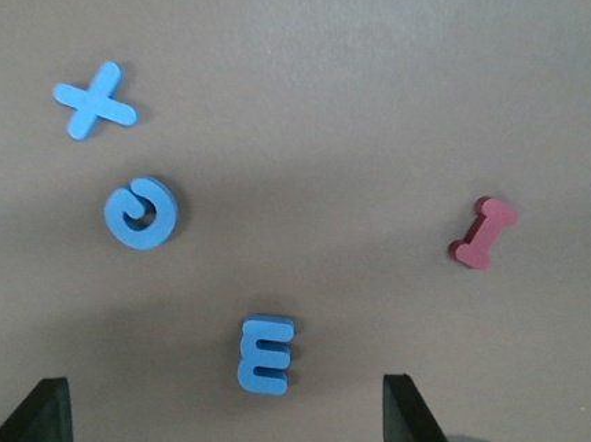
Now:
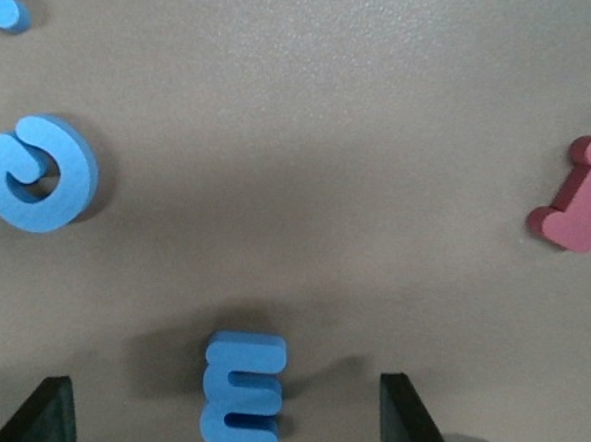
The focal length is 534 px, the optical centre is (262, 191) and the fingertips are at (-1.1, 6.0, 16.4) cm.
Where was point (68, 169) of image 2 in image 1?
[161, 210]
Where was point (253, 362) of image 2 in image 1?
[272, 334]
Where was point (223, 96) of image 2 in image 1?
[257, 164]
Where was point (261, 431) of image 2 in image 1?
[277, 379]
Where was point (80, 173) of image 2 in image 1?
[168, 213]
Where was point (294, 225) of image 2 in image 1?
[301, 248]
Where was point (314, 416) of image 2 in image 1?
[311, 371]
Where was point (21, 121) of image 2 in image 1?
[133, 181]
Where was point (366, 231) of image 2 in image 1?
[346, 252]
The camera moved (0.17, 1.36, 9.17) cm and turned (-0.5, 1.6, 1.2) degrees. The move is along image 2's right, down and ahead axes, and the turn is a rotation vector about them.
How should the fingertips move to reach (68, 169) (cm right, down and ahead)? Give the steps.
Same point in image 1: (161, 210)
Lens distortion: small
Corrected for the turn = (161, 210) rotated by (0.5, -1.6, -1.2) degrees = (146, 208)
Disparity in x = 146 - 68 = 78 px
Pixels from centre = 146 - 262 = -116 px
Depth = (focal length × move right - pixels from centre × move ahead) / disparity = (534 × 0.17 - (-116) × 9.17) / 78 = (90.78 - (-1063.72)) / 78 = 1154.5 / 78 = 14.8 cm
Right of the camera = (x - centre x) × depth / focal length = (68 - 262) × 14.8 / 534 = -5.4 cm
Down from the camera = (y - centre y) × depth / focal length = (169 - 191) × 14.8 / 534 = -0.6 cm
From the fingertips = (right, down, depth) - fingertips = (-5.4, -0.6, 14.8) - (-1.1, 6.0, 16.4) = (-4.3, -6.6, -1.6) cm
Between the fingers? no
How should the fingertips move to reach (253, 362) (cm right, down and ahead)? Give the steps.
Same point in image 1: (272, 334)
Lens distortion: small
Corrected for the turn = (272, 334) rotated by (0.5, -1.6, -1.2) degrees = (260, 329)
Disparity in y = 329 - 362 = -33 px
Pixels from centre = 329 - 191 = 138 px
Depth = (focal length × move down - pixels from centre × move ahead) / disparity = (534 × 1.36 - 138 × 9.17) / (-33) = (726.24 - 1265.46) / (-33) = -539.22 / (-33) = 16.3 cm
Right of the camera = (x - centre x) × depth / focal length = (253 - 262) × 16.3 / 534 = -0.3 cm
Down from the camera = (y - centre y) × depth / focal length = (362 - 191) × 16.3 / 534 = 5.2 cm
From the fingertips = (right, down, depth) - fingertips = (-0.3, 5.2, 16.3) - (-1.1, 6.0, 16.4) = (0.8, -0.8, -0.1) cm
Between the fingers? yes
